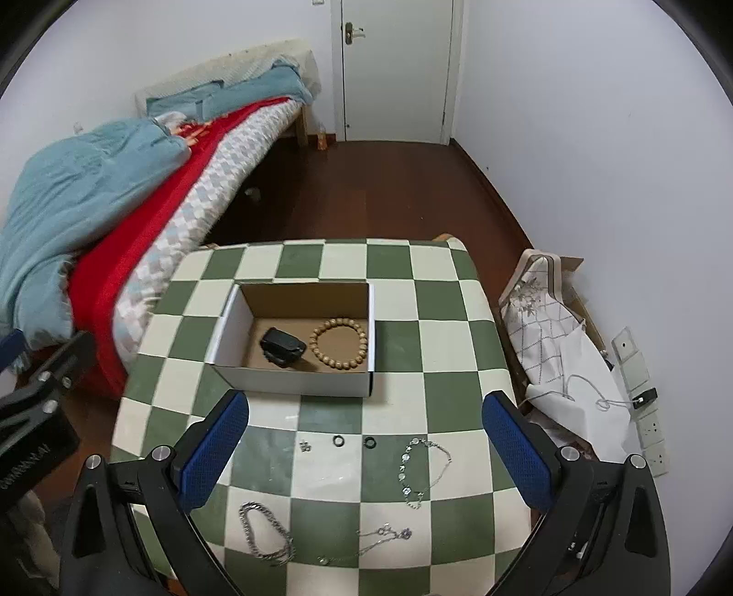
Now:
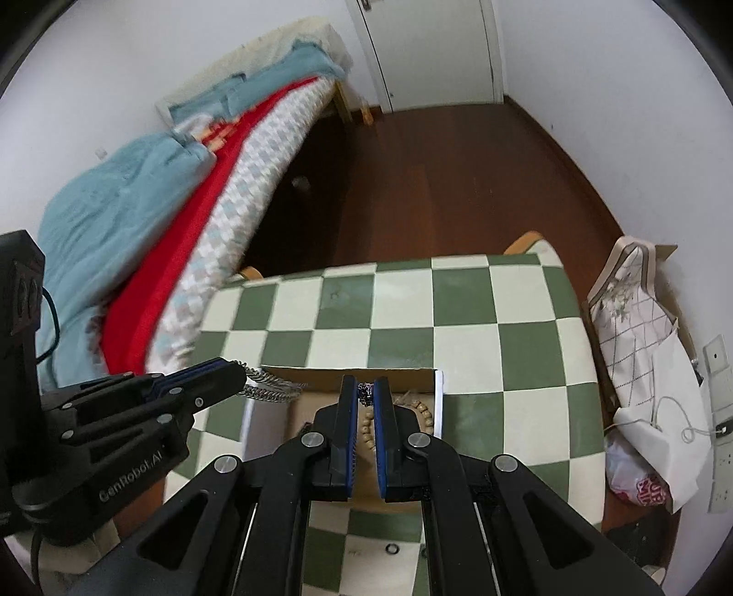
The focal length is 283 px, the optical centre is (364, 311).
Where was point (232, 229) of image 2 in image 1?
[203, 210]
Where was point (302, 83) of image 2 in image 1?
[273, 101]
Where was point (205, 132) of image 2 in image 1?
[176, 129]
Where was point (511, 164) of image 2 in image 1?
[444, 198]
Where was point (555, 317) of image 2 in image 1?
[458, 279]
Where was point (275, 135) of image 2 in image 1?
[245, 142]
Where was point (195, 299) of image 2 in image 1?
[166, 258]
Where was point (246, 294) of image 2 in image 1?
[216, 254]
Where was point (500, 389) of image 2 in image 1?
[416, 318]
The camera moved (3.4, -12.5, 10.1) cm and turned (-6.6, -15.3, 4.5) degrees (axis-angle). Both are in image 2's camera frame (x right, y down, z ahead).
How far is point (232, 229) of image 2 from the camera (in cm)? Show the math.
Same point in image 1: (203, 210)
Lens distortion: too large to triangulate
Estimated depth ≈ 58.3 cm
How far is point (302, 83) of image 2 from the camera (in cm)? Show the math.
Same point in image 1: (273, 101)
Lens distortion: too large to triangulate
Estimated depth ≈ 116.0 cm
